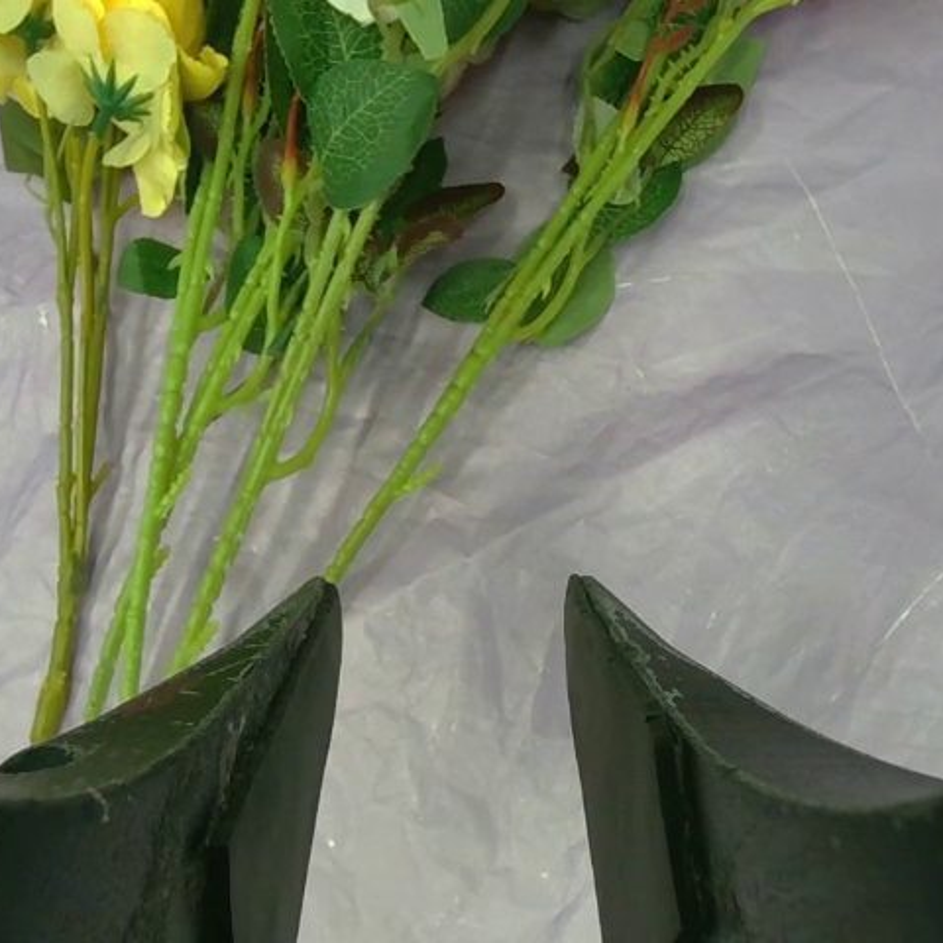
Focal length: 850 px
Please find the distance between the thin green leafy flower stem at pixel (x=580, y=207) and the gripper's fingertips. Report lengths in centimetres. About 12.7 cm
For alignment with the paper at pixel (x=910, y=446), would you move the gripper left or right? Right
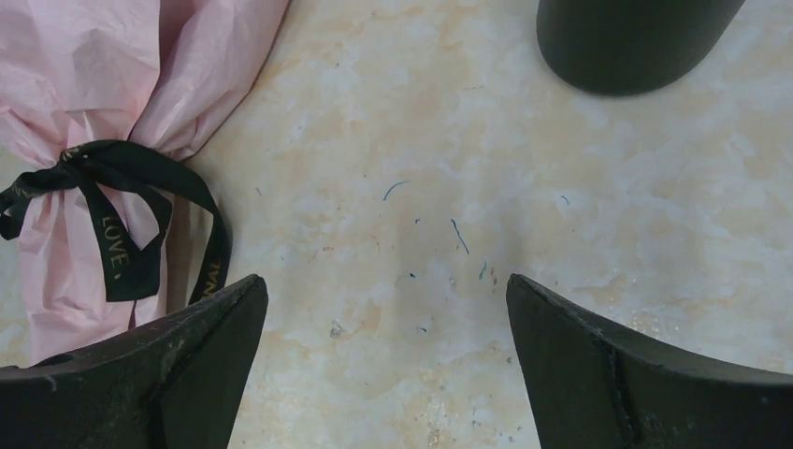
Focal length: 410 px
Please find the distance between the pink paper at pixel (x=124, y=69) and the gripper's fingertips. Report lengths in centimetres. About 24.1 cm
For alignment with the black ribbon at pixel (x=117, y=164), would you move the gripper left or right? Left
